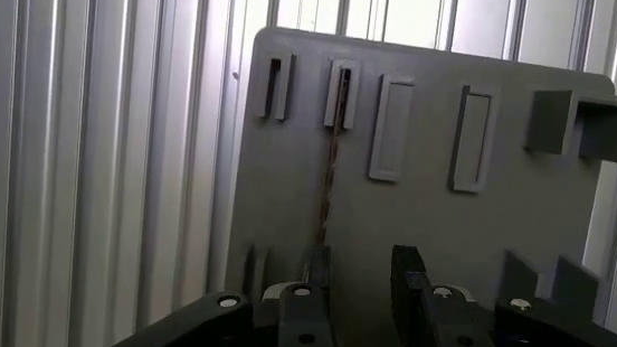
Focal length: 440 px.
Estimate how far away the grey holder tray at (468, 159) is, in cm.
25.5
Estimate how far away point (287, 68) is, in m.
0.225
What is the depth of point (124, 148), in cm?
25.5
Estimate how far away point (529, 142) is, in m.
0.246
